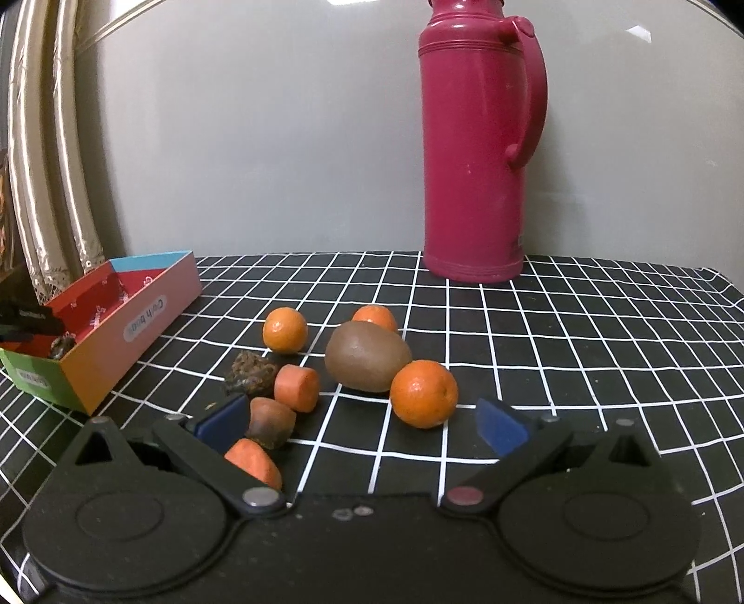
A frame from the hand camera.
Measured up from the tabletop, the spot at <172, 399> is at 0.0 centimeters.
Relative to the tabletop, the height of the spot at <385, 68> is 26.9 centimeters.
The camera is 17.1 centimeters above the tabletop.
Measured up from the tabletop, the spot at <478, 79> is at 23.0 centimeters.
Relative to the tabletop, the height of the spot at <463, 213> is 7.9 centimeters.
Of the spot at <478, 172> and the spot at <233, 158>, the spot at <478, 172> is lower.
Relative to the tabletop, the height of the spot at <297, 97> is 23.9 centimeters.
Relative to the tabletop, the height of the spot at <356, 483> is 0.0 centimeters.
